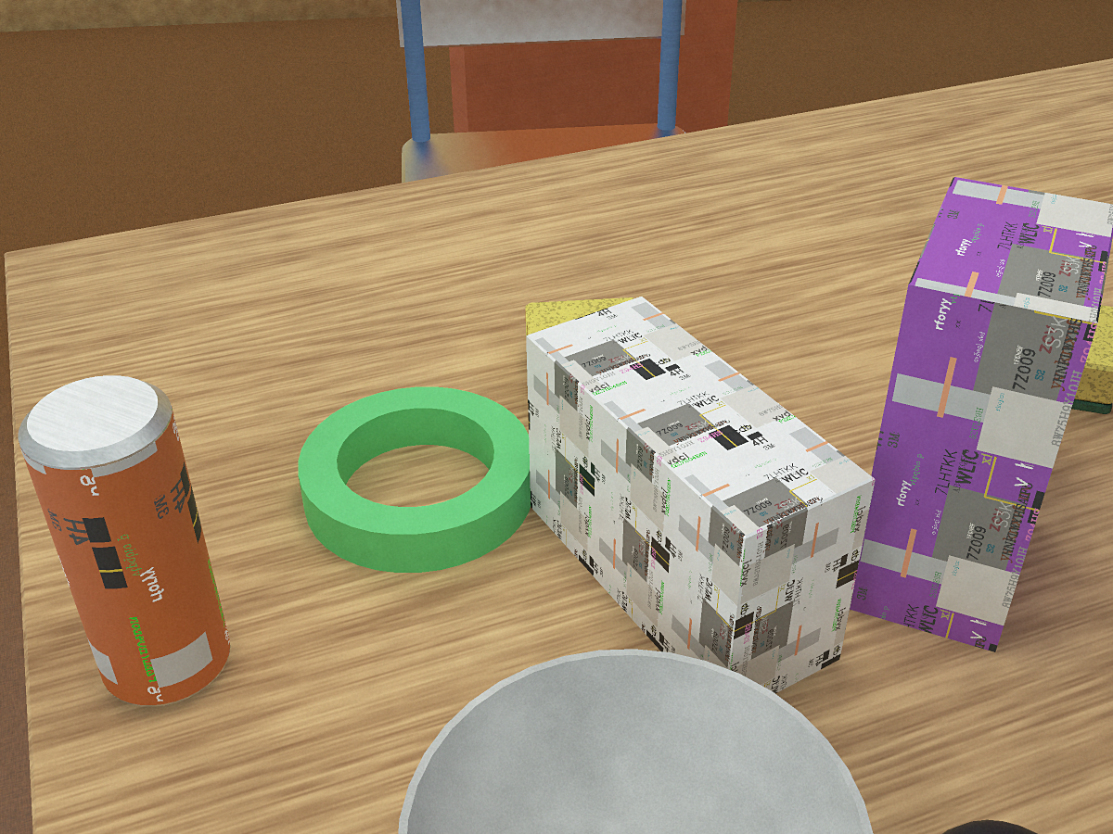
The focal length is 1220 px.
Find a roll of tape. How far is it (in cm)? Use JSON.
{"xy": [420, 527], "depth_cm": 54.8}
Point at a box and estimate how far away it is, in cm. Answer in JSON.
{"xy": [694, 495], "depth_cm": 45.1}
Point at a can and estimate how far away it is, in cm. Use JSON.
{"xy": [128, 536], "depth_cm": 44.0}
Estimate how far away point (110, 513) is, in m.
0.432
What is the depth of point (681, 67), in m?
2.215
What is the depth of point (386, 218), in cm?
83.3
